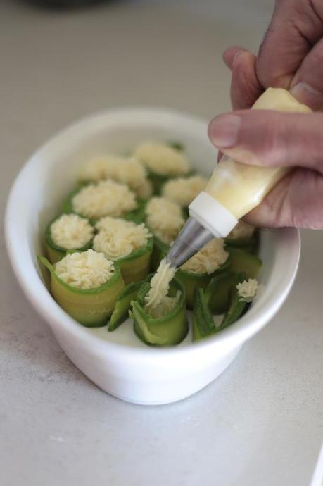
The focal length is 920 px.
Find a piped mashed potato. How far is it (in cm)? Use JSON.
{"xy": [119, 172], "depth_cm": 56.4}
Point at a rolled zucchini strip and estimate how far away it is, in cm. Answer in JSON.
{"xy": [86, 298], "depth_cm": 47.1}
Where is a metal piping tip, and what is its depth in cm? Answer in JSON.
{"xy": [188, 242], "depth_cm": 46.0}
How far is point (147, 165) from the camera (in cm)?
58.2
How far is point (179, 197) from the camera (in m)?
0.551
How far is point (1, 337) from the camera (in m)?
0.515
